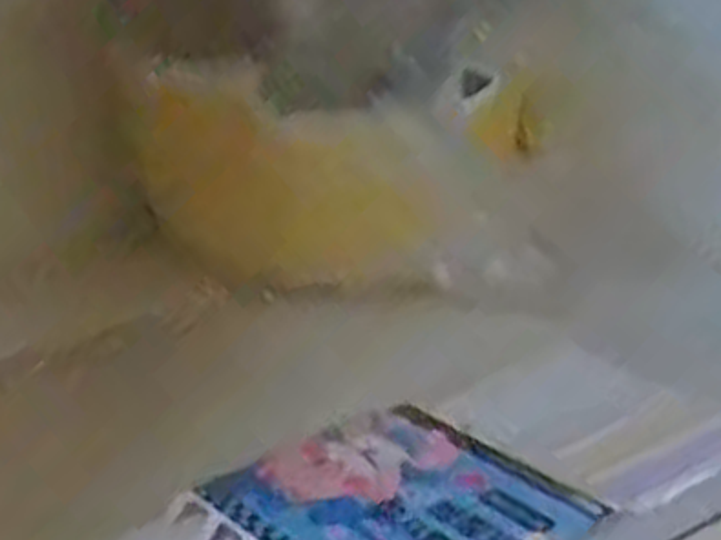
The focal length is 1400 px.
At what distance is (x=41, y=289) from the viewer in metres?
0.643

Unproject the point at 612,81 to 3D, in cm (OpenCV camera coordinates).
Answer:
(9.5, -7.2, 54.7)

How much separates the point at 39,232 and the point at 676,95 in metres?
0.288

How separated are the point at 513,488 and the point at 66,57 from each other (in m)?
0.288

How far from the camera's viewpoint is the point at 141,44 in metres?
0.583

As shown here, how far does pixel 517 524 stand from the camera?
42.1cm

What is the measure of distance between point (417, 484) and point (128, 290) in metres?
0.227

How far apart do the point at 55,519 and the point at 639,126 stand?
0.330 metres

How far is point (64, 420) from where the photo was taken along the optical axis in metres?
0.657

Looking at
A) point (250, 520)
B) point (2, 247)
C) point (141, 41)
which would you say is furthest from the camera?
point (2, 247)

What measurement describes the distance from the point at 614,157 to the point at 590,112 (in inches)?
0.95

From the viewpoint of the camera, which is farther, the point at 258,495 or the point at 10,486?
the point at 10,486

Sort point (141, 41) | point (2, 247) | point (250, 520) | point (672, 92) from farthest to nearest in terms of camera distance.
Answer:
1. point (2, 247)
2. point (141, 41)
3. point (672, 92)
4. point (250, 520)

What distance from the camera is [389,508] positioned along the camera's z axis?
435 millimetres

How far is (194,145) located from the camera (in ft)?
1.919

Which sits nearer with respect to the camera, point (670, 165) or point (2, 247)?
point (670, 165)

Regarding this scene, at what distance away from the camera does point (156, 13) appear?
0.573 metres

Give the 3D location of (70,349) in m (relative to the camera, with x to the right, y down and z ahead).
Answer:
(-0.136, 0.037, 0.647)

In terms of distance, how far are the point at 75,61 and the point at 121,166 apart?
49 millimetres

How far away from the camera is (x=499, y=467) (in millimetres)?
453

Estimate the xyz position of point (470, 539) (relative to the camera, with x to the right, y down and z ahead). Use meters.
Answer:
(0.032, 0.080, 0.417)

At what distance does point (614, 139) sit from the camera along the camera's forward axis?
0.573 meters

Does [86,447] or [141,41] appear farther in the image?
[86,447]
